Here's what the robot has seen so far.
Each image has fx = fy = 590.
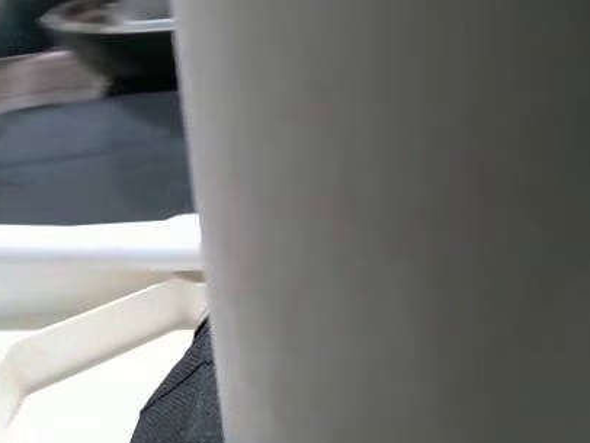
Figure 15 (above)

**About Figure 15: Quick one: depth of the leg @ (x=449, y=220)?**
roughly 0.044 metres

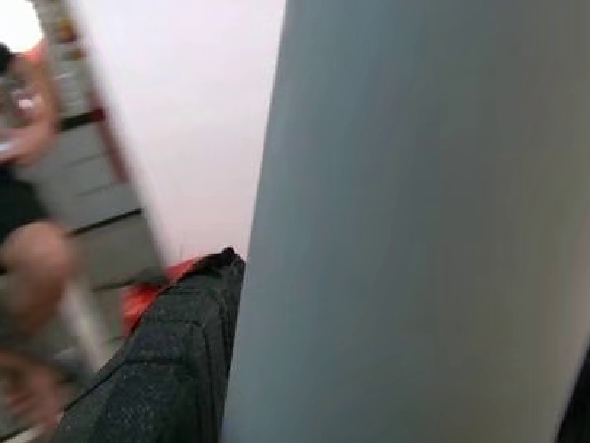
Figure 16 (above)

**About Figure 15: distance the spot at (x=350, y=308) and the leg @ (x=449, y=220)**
roughly 0.012 metres

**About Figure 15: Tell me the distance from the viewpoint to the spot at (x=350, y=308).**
roughly 0.050 metres

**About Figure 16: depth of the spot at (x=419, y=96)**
roughly 0.054 metres

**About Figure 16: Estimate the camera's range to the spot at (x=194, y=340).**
roughly 0.073 metres

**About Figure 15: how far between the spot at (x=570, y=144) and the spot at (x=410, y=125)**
roughly 0.011 metres

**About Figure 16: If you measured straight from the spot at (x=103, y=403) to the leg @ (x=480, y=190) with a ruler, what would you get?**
roughly 0.045 metres

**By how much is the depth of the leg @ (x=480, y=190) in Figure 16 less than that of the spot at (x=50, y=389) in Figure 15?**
0.190 metres

